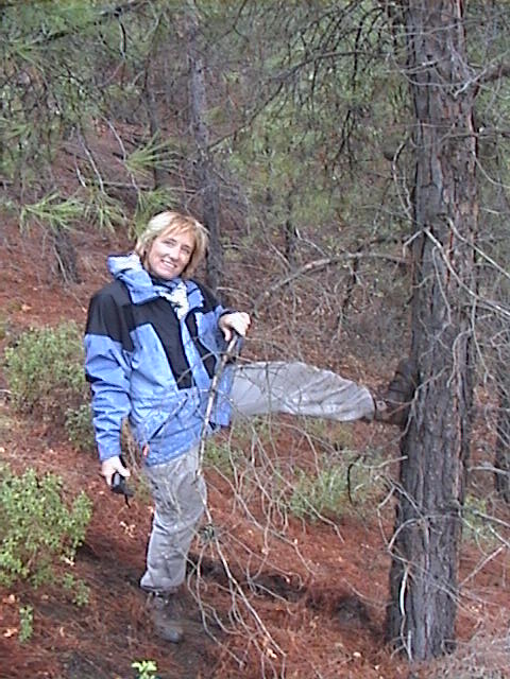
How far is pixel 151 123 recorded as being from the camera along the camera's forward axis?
7.97 m

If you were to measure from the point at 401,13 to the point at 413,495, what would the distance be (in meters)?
2.10

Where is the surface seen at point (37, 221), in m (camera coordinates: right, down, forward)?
(-0.97, -0.53, 4.36)

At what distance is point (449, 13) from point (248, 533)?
10.9 ft

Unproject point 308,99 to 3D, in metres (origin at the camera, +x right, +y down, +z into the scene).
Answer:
(0.27, -1.21, 4.88)

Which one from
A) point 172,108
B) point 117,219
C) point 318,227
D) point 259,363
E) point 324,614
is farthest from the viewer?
point 172,108

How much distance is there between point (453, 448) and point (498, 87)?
172 centimetres

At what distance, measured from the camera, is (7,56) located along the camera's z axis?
4.17 metres

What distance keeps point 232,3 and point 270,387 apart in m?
2.24

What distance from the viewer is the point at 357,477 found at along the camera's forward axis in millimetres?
5090

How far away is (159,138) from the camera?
595 cm

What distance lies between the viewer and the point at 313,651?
14.8ft

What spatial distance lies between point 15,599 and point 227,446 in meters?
1.65

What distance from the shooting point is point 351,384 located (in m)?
4.15

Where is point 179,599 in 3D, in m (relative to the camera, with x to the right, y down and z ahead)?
(-0.36, 1.24, 4.61)

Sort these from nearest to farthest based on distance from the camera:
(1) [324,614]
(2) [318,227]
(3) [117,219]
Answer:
(3) [117,219], (1) [324,614], (2) [318,227]

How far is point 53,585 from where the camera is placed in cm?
456

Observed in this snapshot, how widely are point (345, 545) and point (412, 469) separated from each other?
2.30m

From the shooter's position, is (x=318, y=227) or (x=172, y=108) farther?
(x=172, y=108)

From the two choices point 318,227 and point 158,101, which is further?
point 158,101

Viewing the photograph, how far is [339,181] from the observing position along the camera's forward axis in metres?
5.23

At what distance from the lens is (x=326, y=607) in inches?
204

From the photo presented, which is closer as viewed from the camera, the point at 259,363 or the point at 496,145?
the point at 259,363
